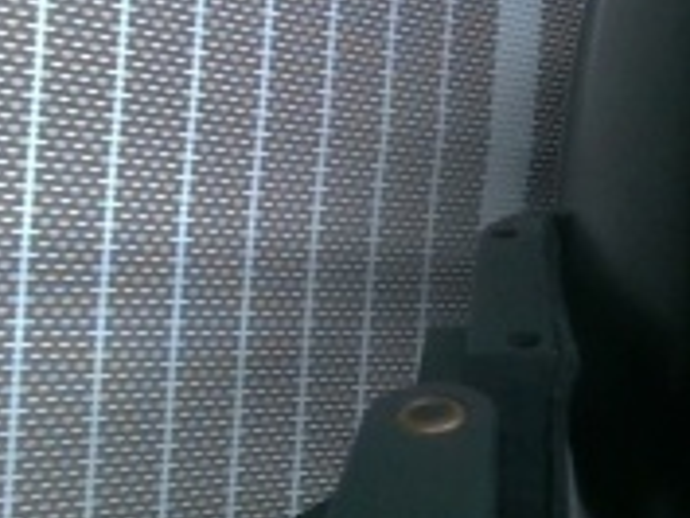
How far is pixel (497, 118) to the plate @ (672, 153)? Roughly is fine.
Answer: approx. 118 millimeters
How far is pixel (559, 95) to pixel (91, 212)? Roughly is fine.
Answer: approx. 103 millimeters
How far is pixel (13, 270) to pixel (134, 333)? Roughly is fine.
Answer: approx. 23 millimeters
